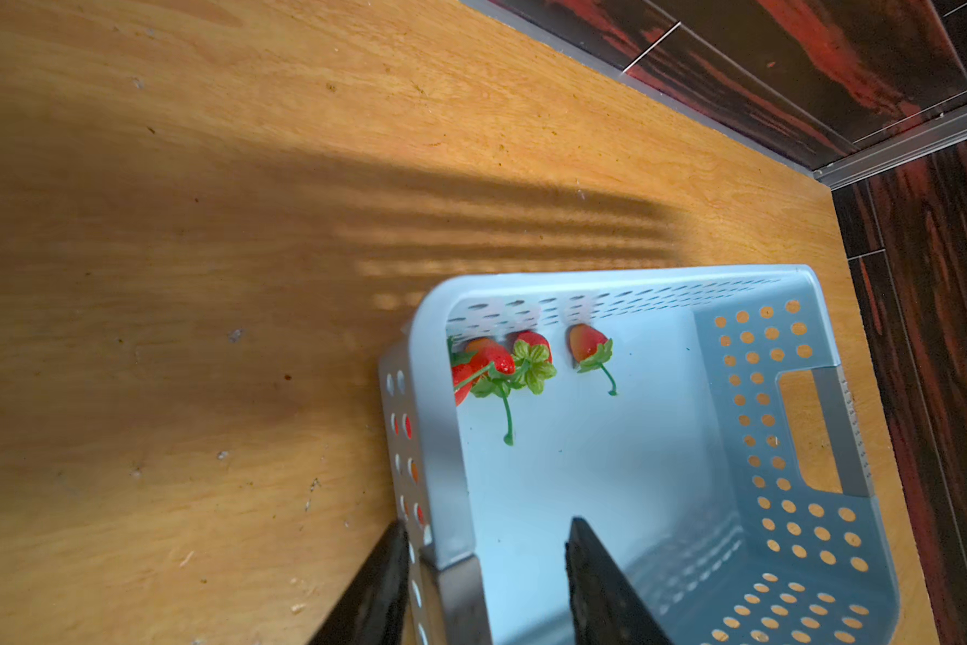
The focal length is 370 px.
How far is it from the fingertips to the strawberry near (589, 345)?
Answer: Around 15.0cm.
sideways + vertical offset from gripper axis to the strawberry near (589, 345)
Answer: 7.0cm to the right / 2.2cm down.
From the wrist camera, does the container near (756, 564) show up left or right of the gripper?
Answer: Right.
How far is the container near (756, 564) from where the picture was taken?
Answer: Around 27.4cm.
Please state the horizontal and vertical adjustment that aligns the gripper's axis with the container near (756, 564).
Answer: 21.2cm to the right / 18.5cm down.
